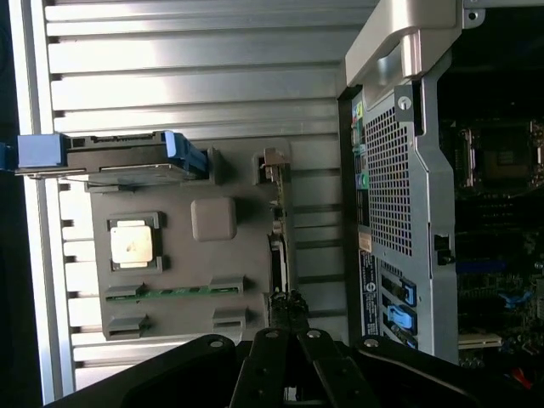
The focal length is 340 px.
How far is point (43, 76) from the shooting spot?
1.183 ft

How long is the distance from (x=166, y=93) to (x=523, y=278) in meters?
0.44

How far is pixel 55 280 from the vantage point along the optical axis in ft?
1.21

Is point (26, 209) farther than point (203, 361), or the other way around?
point (26, 209)

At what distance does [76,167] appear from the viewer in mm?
213

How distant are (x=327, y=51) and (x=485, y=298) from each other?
1.063 ft

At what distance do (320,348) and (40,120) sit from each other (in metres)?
0.40

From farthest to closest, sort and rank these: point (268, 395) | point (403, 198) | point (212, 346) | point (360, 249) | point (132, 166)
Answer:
point (360, 249) → point (403, 198) → point (132, 166) → point (212, 346) → point (268, 395)

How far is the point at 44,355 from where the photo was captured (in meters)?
0.37

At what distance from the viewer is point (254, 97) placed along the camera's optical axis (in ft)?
1.21

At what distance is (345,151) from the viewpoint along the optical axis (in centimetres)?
35.5

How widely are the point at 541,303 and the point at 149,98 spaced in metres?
0.49

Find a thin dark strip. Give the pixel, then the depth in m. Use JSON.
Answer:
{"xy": [280, 246], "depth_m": 0.295}

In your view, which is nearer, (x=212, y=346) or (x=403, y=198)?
(x=212, y=346)

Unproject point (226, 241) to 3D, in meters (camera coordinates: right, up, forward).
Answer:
(-0.049, -0.037, 0.368)

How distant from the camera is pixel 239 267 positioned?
36.9cm

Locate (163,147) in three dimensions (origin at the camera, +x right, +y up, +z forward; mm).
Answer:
(-69, 39, 214)

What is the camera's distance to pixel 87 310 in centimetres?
37.1
